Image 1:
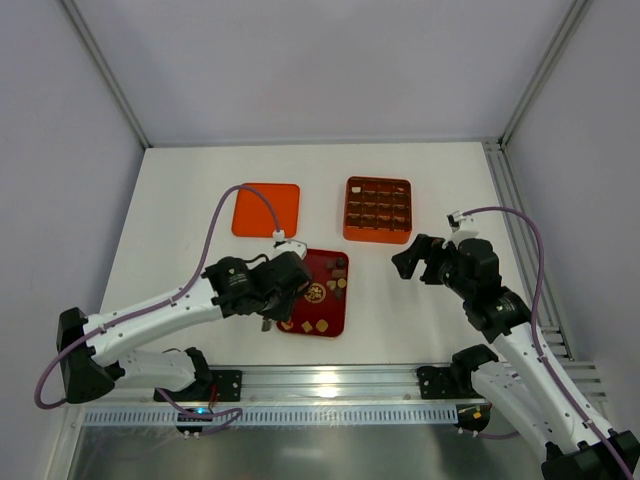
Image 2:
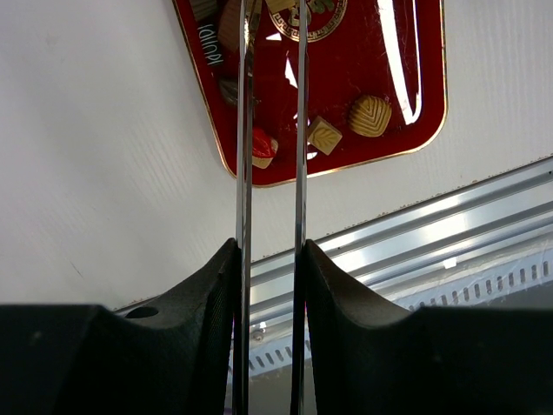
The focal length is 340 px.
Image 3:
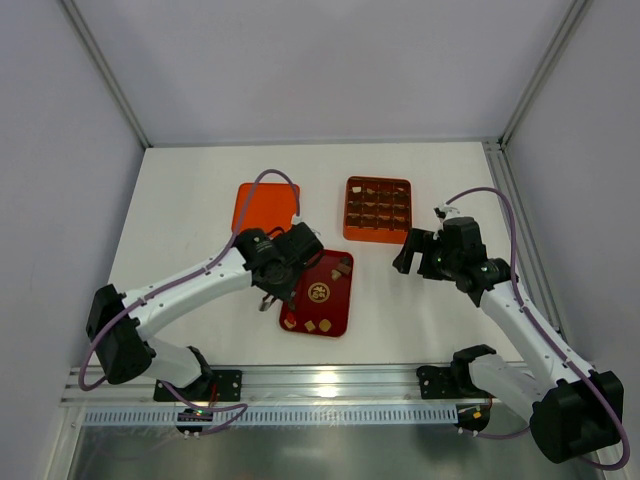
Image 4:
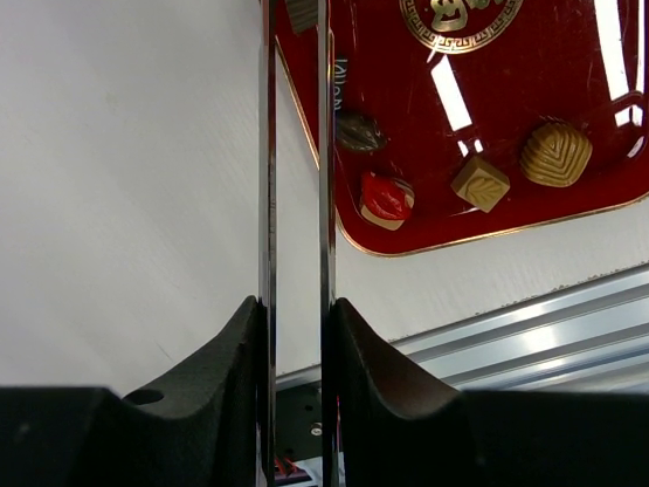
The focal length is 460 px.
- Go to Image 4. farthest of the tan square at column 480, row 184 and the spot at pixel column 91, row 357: The spot at pixel column 91, row 357.
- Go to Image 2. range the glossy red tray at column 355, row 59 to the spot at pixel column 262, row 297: 21.9 centimetres.
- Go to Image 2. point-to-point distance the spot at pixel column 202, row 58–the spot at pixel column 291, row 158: 9.7 centimetres.
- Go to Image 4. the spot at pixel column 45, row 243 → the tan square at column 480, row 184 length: 28.3 centimetres.
